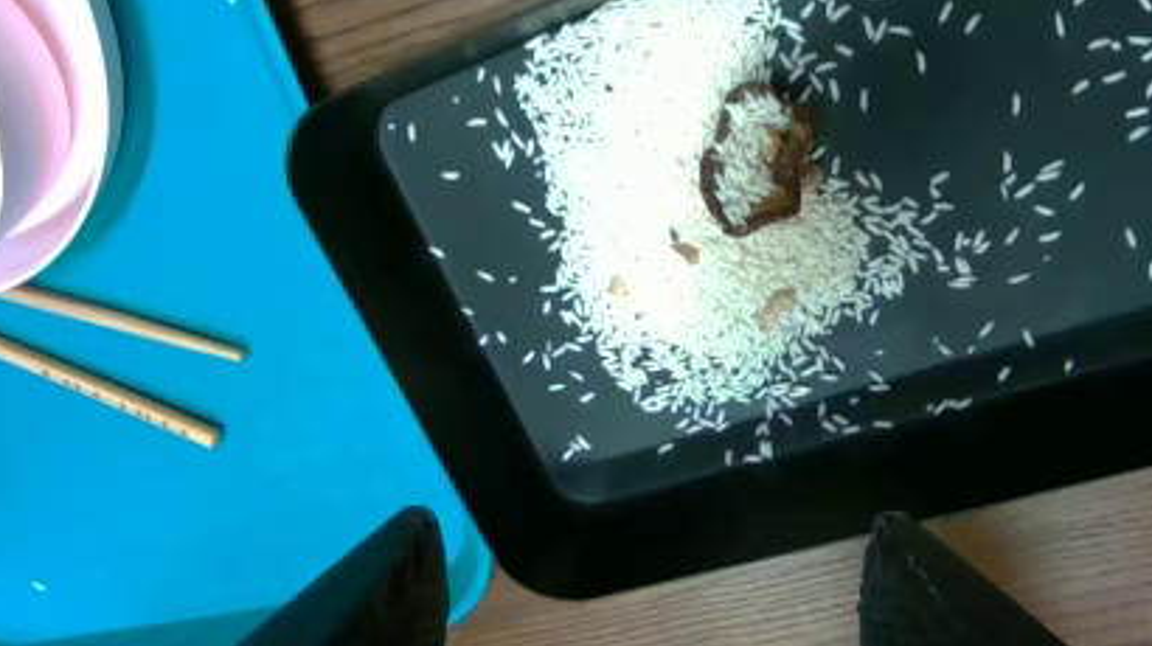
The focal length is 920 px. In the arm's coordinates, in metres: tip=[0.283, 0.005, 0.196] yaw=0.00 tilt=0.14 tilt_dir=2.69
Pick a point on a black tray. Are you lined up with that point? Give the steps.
Black tray: pixel (616, 521)
Where the gripper would land: (735, 121)
Gap right in the picture ~ -0.038 m
Gap up in the picture ~ -0.154 m
Picture right, in the arm's axes = (cos(yaw), sin(yaw)) = (cos(0.00), sin(0.00)) = (1.000, 0.000)
Picture up, in the arm's axes = (-sin(yaw), cos(yaw)) = (0.000, 1.000)
Move = gap right * picture right + gap up * picture up = -0.038 * (1.000, 0.000) + (-0.154) * (0.000, 1.000) = (-0.038, -0.154) m
New position = tip + move = (0.283, 0.005) + (-0.038, -0.154) = (0.245, -0.149) m
Distance to move = sqrt((-0.038)**2 + (-0.154)**2) = 0.159 m
Lined up (within 0.02 m)? 0.159 >= 0.02, so no
